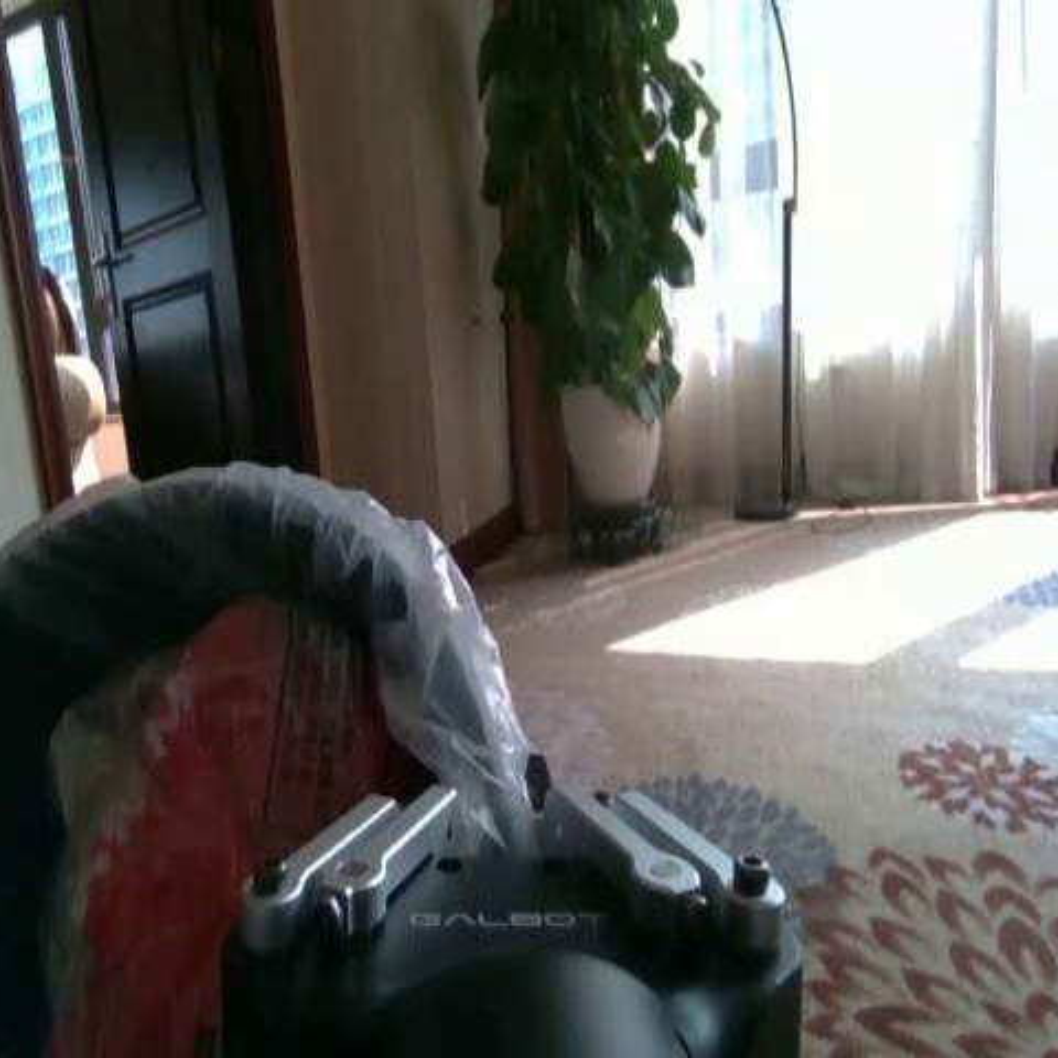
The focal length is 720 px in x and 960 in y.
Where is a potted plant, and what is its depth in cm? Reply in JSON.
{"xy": [600, 122], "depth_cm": 200.7}
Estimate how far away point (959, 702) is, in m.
1.250
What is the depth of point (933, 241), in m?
2.335
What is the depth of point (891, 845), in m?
0.960
